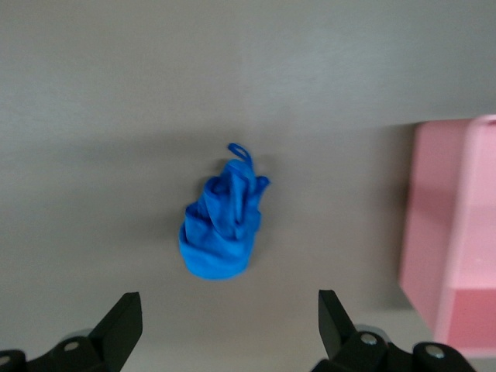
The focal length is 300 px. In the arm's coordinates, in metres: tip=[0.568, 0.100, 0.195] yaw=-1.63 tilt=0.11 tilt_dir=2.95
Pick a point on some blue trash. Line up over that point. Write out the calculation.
Blue trash: at (221, 225)
Going straight down, the gripper lands at: (239, 211)
Error right in the image ≈ -0.021 m
Error up in the image ≈ -0.016 m
Image right, in the arm's axes = (cos(yaw), sin(yaw)) = (cos(-1.63), sin(-1.63)) = (-0.059, -0.998)
Image up, in the arm's axes = (-sin(yaw), cos(yaw)) = (0.998, -0.059)
Move = error right × image right + error up × image up = -0.021 × (-0.059, -0.998) + (-0.016) × (0.998, -0.059) = (-0.015, 0.022) m
Goal = tip + move = (0.568, 0.100) + (-0.015, 0.022) = (0.553, 0.122) m
Length of the move = √((-0.015)² + 0.022²) = 0.027 m
Already lined up (within 0.02 m)? 0.027 ≥ 0.02, so no
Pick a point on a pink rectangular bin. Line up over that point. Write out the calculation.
Pink rectangular bin: at (448, 260)
Going straight down, the gripper lands at: (239, 211)
Error right in the image ≈ 0.202 m
Error up in the image ≈ -0.043 m
Image right, in the arm's axes = (cos(yaw), sin(yaw)) = (cos(-1.63), sin(-1.63)) = (-0.059, -0.998)
Image up, in the arm's axes = (-sin(yaw), cos(yaw)) = (0.998, -0.059)
Move = error right × image right + error up × image up = 0.202 × (-0.059, -0.998) + (-0.043) × (0.998, -0.059) = (-0.055, -0.199) m
Goal = tip + move = (0.568, 0.100) + (-0.055, -0.199) = (0.513, -0.099) m
Length of the move = √((-0.055)² + (-0.199)²) = 0.206 m
Already lined up (within 0.02 m)? 0.206 ≥ 0.02, so no
